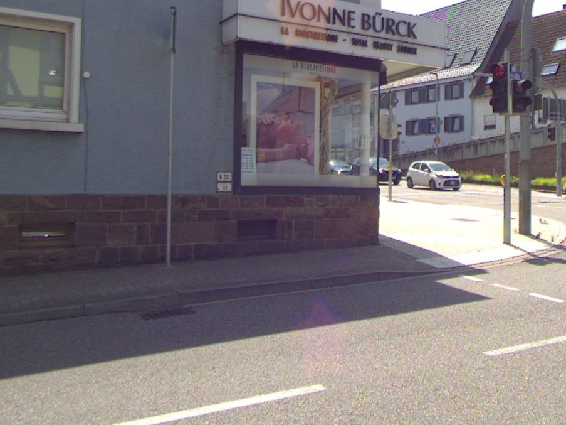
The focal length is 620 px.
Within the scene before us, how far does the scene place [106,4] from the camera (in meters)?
8.58

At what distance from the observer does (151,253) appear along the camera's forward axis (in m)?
9.00

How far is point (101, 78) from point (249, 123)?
8.38 ft

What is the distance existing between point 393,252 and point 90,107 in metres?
4.86

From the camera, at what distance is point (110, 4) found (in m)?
8.58

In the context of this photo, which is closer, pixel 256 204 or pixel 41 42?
pixel 41 42

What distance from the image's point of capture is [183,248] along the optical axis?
923 cm

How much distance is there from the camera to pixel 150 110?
893cm

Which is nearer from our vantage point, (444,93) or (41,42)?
(41,42)

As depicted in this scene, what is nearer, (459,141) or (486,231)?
(486,231)

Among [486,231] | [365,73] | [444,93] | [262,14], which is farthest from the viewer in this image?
[444,93]

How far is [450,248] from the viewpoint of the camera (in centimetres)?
1009

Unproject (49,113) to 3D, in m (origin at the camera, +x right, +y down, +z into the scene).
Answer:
(-3.11, -1.29, 8.49)

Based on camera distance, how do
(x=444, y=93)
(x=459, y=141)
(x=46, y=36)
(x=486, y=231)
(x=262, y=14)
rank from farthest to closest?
1. (x=444, y=93)
2. (x=459, y=141)
3. (x=486, y=231)
4. (x=262, y=14)
5. (x=46, y=36)

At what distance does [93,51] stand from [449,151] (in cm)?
4224

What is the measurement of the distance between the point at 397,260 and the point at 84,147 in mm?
4603

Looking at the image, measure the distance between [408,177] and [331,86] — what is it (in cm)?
2403

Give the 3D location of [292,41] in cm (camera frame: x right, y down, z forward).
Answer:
(15, -251, 927)

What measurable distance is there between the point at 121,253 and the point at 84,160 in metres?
1.33

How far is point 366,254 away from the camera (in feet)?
30.6

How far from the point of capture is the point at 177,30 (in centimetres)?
906

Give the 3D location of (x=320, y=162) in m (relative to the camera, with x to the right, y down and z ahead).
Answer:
(0.69, -0.86, 11.06)

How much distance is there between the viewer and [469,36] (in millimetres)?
53965
